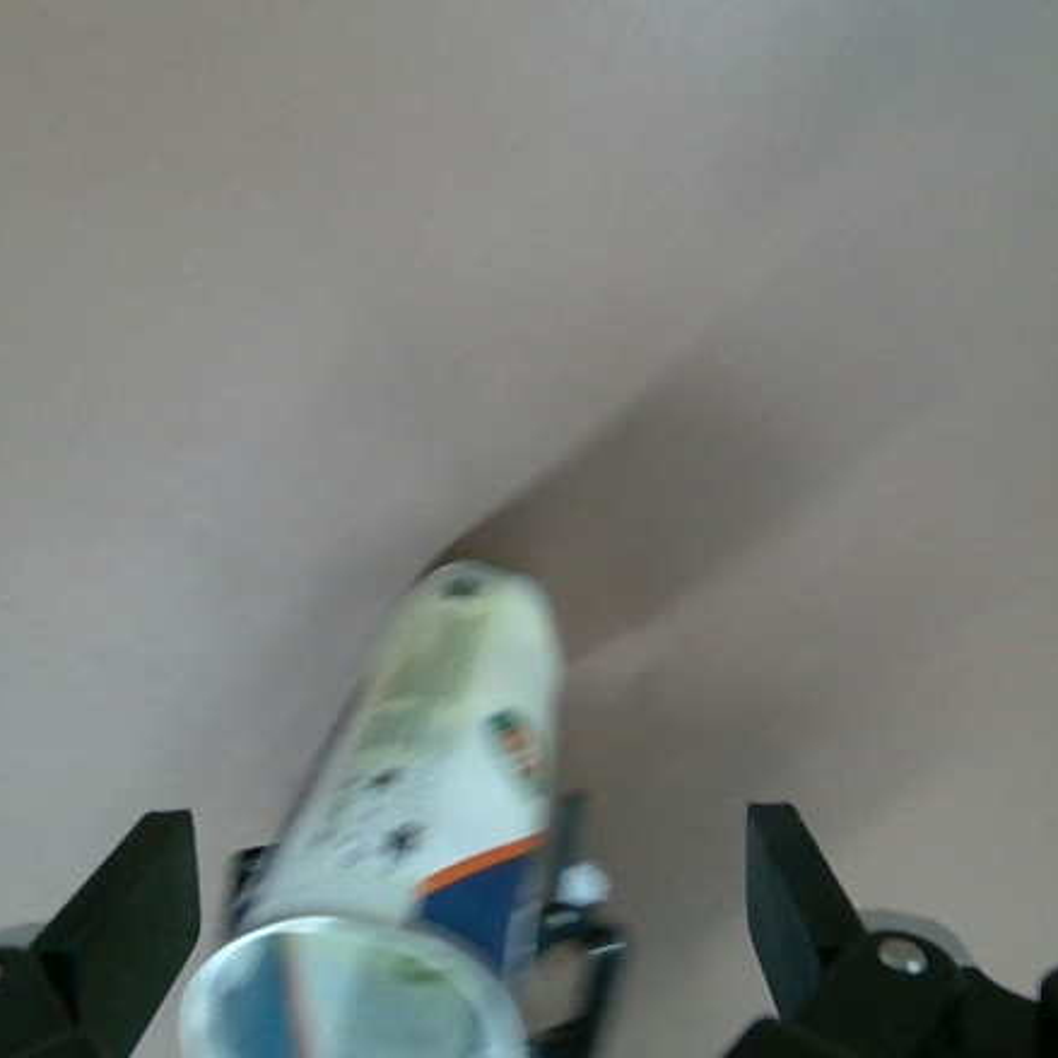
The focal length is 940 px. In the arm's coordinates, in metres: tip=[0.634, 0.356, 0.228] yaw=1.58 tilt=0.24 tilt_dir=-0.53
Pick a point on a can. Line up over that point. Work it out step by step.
Can: pixel (381, 931)
Spot straight below the gripper: (571, 456)
Offset right in the picture ≈ -0.025 m
Offset up in the picture ≈ -0.046 m
Picture right, in the arm's axes = (cos(yaw), sin(yaw)) = (cos(1.58), sin(1.58)) = (-0.009, 1.000)
Picture up, in the arm's axes = (-sin(yaw), cos(yaw)) = (-1.000, -0.009)
Move = offset right × picture right + offset up × picture up = -0.025 × (-0.009, 1.000) + (-0.046) × (-1.000, -0.009) = (0.046, -0.025) m
Goal = tip + move = (0.634, 0.356) + (0.046, -0.025) = (0.680, 0.331) m
Distance to move = √(0.046² + (-0.025)²) = 0.052 m
Lined up before moving (within 0.02 m)? 0.052 ≥ 0.02, so no
